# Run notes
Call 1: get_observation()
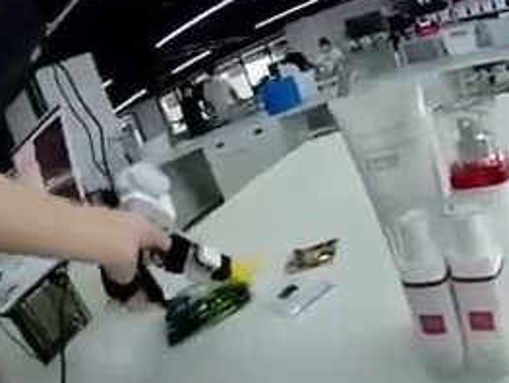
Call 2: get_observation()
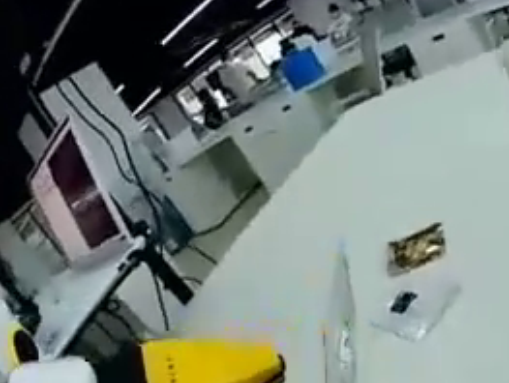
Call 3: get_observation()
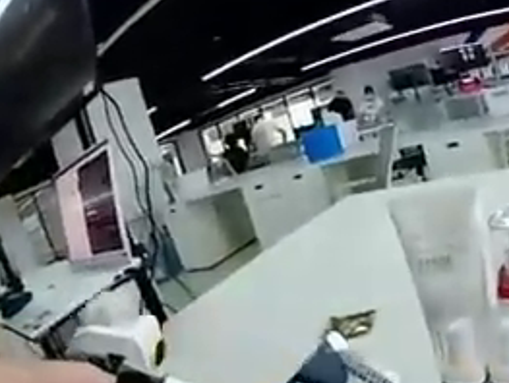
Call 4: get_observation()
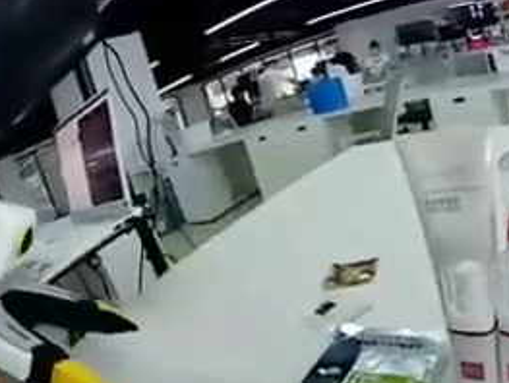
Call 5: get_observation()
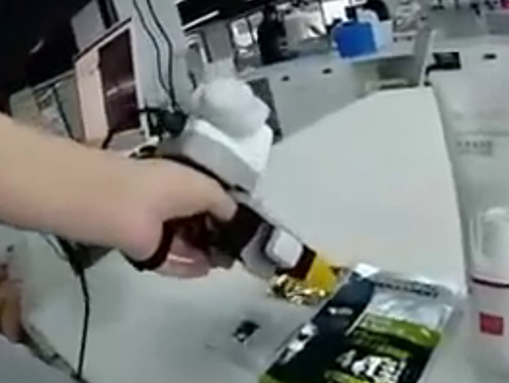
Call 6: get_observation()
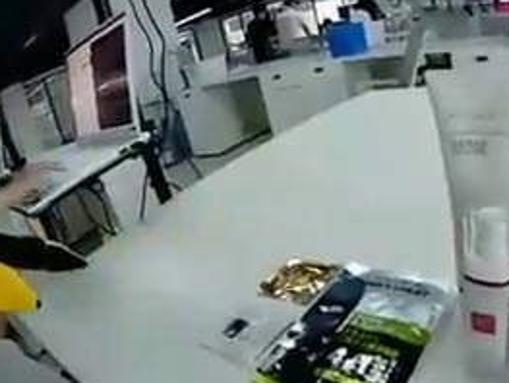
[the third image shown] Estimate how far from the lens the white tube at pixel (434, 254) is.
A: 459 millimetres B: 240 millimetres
B
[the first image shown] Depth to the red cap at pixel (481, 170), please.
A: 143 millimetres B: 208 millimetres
B
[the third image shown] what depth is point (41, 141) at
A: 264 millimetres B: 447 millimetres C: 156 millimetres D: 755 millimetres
D
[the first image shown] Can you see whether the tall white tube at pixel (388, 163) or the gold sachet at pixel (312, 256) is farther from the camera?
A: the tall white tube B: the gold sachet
B
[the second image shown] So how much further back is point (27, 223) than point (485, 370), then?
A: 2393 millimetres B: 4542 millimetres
B
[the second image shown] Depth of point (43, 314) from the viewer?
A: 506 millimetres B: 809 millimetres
B
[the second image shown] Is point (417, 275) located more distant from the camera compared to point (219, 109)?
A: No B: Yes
A
